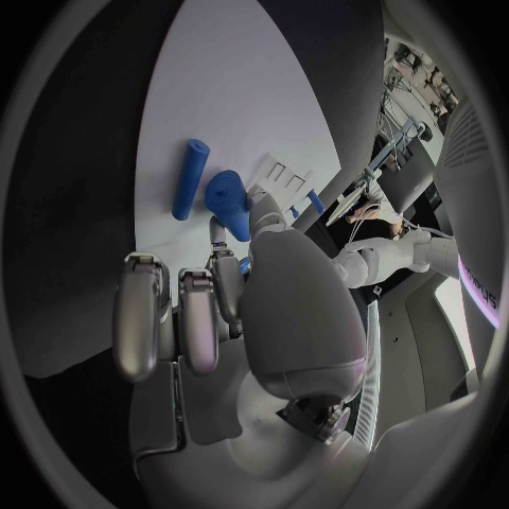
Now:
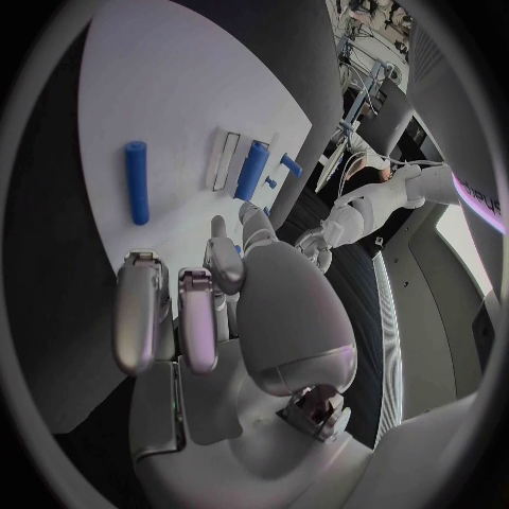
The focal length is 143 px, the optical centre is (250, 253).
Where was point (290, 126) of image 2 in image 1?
[323, 166]
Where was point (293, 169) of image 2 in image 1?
[315, 203]
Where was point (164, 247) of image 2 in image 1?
[189, 244]
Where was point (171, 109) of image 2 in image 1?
[236, 123]
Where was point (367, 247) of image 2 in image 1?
[365, 293]
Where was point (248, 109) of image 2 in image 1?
[296, 144]
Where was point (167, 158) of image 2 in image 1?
[218, 166]
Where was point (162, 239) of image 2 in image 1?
[190, 236]
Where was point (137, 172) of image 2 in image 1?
[194, 173]
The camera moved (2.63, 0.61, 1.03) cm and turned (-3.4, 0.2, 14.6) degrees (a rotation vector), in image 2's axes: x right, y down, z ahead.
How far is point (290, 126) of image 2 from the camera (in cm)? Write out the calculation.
In image 1: (323, 166)
Lens distortion: too large to triangulate
Depth by eye ≈ 21.3 cm
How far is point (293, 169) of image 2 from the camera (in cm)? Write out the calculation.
In image 1: (315, 203)
Lens distortion: too large to triangulate
Depth by eye ≈ 24.6 cm
